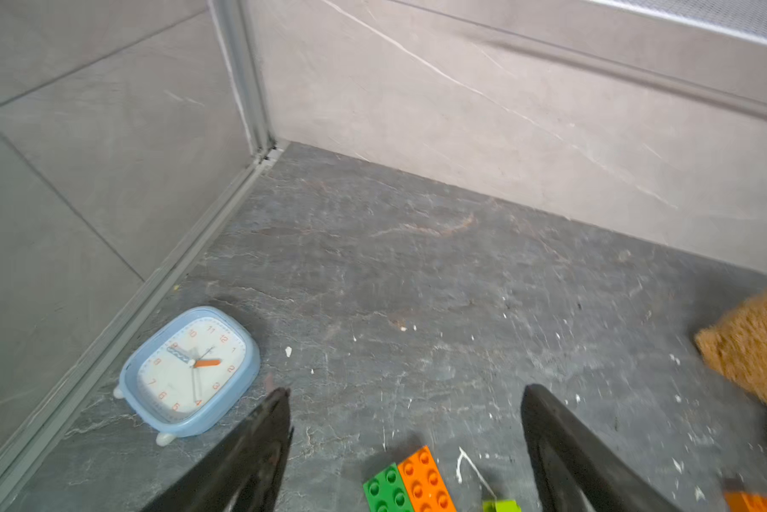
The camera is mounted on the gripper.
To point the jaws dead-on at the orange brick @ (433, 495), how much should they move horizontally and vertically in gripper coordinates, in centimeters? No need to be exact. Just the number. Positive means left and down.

-2, +20

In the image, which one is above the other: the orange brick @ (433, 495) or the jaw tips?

the jaw tips

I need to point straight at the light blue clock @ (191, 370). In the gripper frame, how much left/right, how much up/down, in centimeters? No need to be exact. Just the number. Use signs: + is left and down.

+20, +13

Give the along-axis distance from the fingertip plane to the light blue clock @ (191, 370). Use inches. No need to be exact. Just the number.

5

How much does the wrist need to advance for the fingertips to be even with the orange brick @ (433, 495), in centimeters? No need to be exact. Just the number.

7

